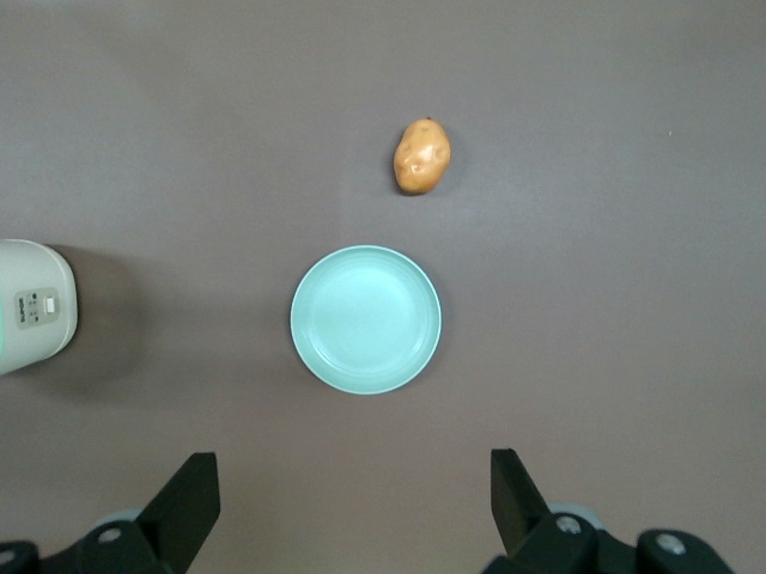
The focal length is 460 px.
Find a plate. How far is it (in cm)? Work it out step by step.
Position in the image: (365, 313)
Opposite edges: (291, 319), (441, 319)
Size in pixels = 441 − 291 = 150 px
Physical size ≈ 19.7 cm
Distance = focal length × physical size ÷ size in pixels = 460 × 19.7 ÷ 150 = 60.4 cm
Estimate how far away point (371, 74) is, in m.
0.599
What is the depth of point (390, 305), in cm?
61.9
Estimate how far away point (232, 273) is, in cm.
62.2
